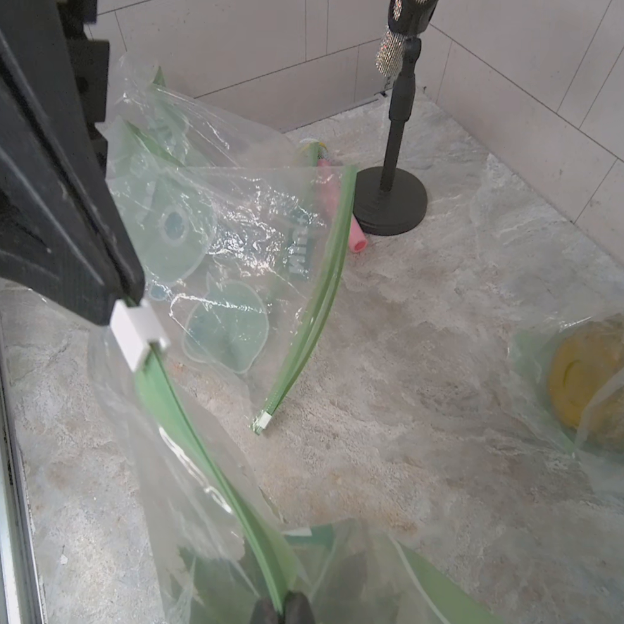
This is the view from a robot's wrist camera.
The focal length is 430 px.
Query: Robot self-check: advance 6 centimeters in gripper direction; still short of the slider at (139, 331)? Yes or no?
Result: no
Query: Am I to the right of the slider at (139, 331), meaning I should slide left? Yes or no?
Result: yes
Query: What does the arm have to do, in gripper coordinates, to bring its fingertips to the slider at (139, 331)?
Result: left 3.6 centimeters, up 4.9 centimeters and forward 3.7 centimeters
